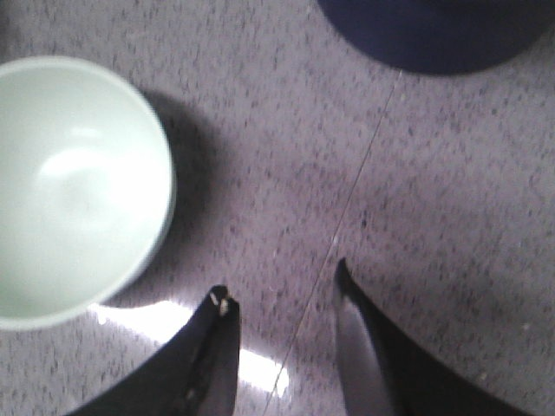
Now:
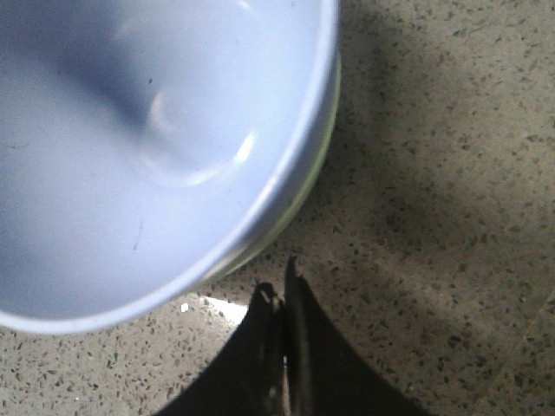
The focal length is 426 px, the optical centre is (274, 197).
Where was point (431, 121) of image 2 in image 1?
[247, 162]
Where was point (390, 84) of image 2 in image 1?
[218, 140]
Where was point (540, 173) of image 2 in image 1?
[312, 185]
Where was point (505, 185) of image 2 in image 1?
[294, 196]
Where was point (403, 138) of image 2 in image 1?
[232, 175]
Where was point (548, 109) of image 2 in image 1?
[312, 145]
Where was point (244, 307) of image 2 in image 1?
[146, 308]
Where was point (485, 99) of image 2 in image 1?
[276, 143]
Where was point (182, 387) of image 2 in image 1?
[112, 373]
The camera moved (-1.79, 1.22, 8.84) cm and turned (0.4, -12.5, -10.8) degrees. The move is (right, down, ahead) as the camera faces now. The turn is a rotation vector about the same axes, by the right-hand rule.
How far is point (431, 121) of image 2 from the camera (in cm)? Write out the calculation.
Same point in image 1: (247, 162)
Lens distortion: small
Corrected for the turn = (247, 162) rotated by (-0.4, 12.5, 10.8) degrees = (347, 169)
Shift in x = 347 - 431 = -84 px
Pixels from centre = 347 - 274 = 73 px
Depth = (focal length * move right - pixels from centre * move ahead) / shift = (426 * (-1.79) - 73 * 8.84) / (-84) = (-762.54 - 645.32) / (-84) = -1407.86 / (-84) = 16.8 cm
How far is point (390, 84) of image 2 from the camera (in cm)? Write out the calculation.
Same point in image 1: (218, 140)
Lens distortion: small
Corrected for the turn = (218, 140) rotated by (-0.4, 12.5, 10.8) degrees = (322, 142)
Shift in x = 322 - 390 = -68 px
Pixels from centre = 322 - 274 = 48 px
Depth = (focal length * move right - pixels from centre * move ahead) / shift = (426 * (-1.79) - 48 * 8.84) / (-68) = (-762.54 - 424.32) / (-68) = -1186.86 / (-68) = 17.5 cm
